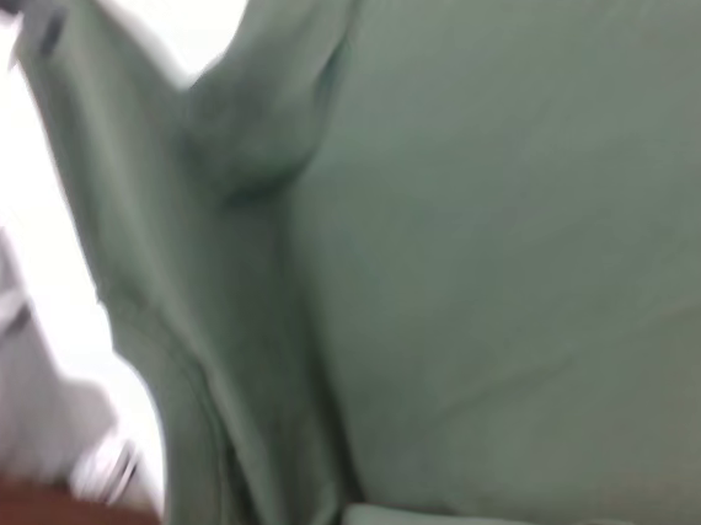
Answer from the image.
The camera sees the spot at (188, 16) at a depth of 58.9 cm.
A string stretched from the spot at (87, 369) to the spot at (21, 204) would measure 22.1 cm.
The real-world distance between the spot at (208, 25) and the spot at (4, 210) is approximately 25.8 cm.
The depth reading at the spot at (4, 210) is 66.4 cm.
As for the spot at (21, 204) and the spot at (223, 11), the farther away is the spot at (21, 204).
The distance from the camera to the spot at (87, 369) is 49.7 cm.
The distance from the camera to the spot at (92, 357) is 49.8 cm.
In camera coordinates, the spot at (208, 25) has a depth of 56.6 cm.
